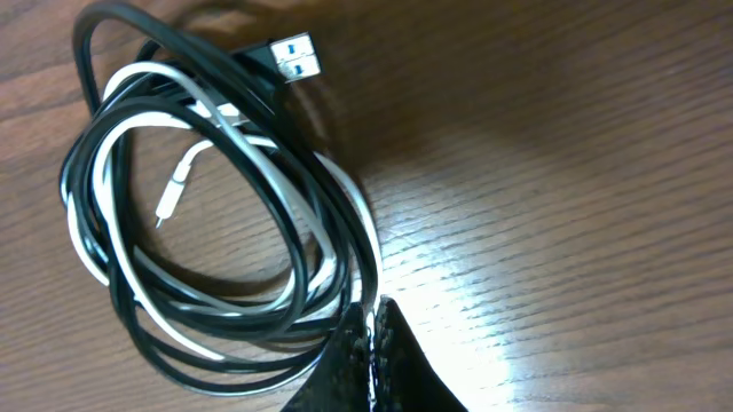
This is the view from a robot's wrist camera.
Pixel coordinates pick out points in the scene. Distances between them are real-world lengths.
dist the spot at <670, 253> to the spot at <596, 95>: 66 mm
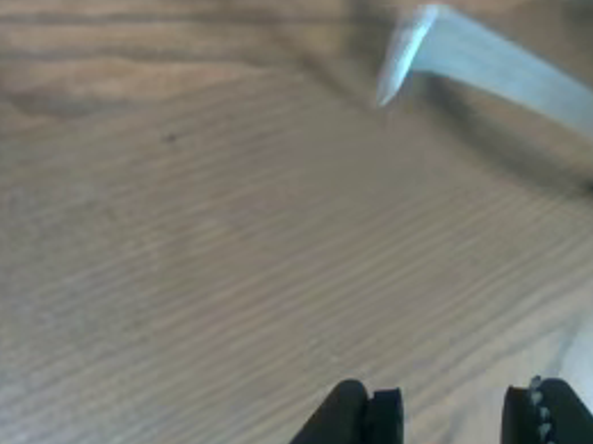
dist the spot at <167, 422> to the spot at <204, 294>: 46 mm
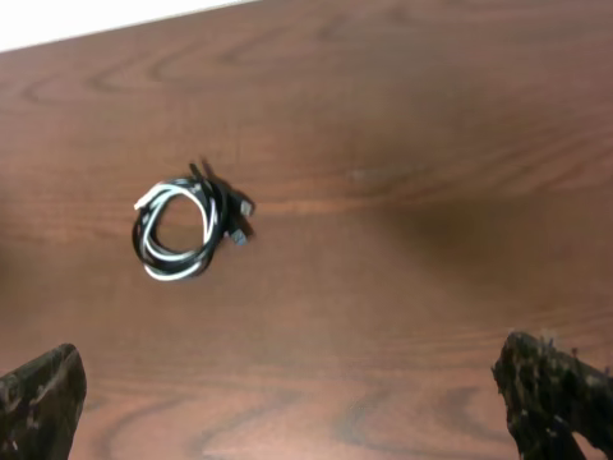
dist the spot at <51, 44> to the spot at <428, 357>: 691 mm
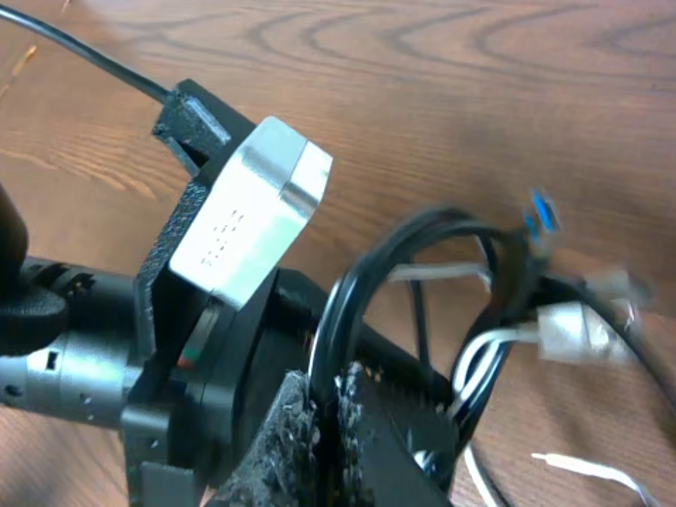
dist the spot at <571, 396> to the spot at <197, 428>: 258 mm
